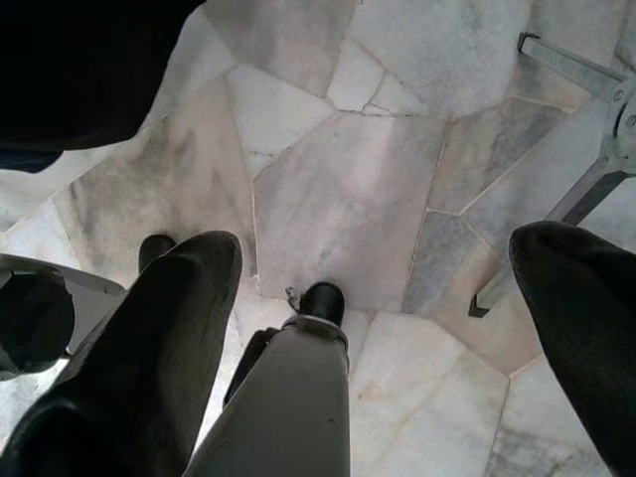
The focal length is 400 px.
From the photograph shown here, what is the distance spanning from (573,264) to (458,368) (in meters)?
0.632

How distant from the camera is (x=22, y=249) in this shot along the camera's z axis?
26.22 inches

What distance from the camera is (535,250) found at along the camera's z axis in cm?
8.9

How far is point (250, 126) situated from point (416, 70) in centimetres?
27.7

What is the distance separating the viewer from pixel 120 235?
65.6 cm

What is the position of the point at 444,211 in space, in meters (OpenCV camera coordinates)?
(0.197, -0.037, 0.636)

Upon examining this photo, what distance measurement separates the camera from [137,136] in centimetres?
64.4

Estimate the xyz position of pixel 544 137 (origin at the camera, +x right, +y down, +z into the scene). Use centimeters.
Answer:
(34.9, -15.1, 62.3)

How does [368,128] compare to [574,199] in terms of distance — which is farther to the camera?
[368,128]

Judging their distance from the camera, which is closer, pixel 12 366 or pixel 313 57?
pixel 12 366

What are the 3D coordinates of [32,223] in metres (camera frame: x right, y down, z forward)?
(-0.480, -0.019, 0.662)

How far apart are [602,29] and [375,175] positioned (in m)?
0.406

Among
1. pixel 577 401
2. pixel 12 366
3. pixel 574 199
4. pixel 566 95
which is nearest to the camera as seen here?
pixel 577 401

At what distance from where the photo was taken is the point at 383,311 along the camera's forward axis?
0.650 metres

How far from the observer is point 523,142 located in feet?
2.050

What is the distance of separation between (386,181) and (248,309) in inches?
12.03

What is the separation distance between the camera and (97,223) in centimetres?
65.6

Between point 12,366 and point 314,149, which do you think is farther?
point 314,149

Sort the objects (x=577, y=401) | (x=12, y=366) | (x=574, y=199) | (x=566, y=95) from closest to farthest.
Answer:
(x=577, y=401) < (x=12, y=366) < (x=574, y=199) < (x=566, y=95)

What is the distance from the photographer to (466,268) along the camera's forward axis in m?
0.638

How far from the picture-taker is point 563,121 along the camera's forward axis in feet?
2.033

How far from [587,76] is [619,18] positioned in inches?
9.29

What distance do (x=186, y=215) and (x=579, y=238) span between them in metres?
0.630
